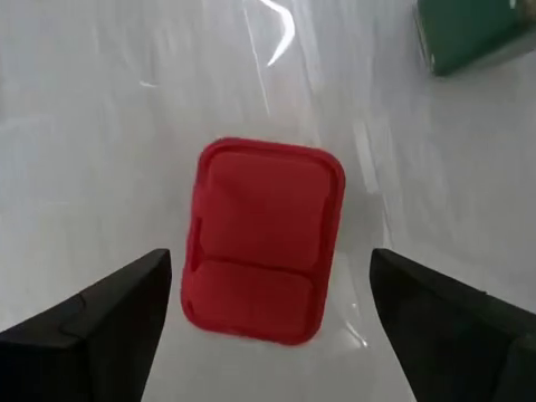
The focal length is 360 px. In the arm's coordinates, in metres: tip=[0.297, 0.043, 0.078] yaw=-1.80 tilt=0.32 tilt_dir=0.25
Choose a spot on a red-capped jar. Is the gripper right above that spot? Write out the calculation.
Red-capped jar: at (265, 240)
Where the gripper would land: (275, 264)
Offset right in the image ≈ -0.003 m
Offset up in the image ≈ 0.008 m
Image right, in the arm's axes = (cos(yaw), sin(yaw)) = (cos(-1.80), sin(-1.80)) = (-0.227, -0.974)
Image up, in the arm's axes = (-sin(yaw), cos(yaw)) = (0.974, -0.227)
Move = offset right * image right + offset up * image up = -0.003 * (-0.227, -0.974) + 0.008 * (0.974, -0.227) = (0.008, 0.001) m
Goal = tip + move = (0.297, 0.043) + (0.008, 0.001) = (0.305, 0.044) m
Distance to move = sqrt(0.008^2 + 0.001^2) = 0.008 m
Lined up (within 0.02 m)? 0.008 < 0.02, so yes
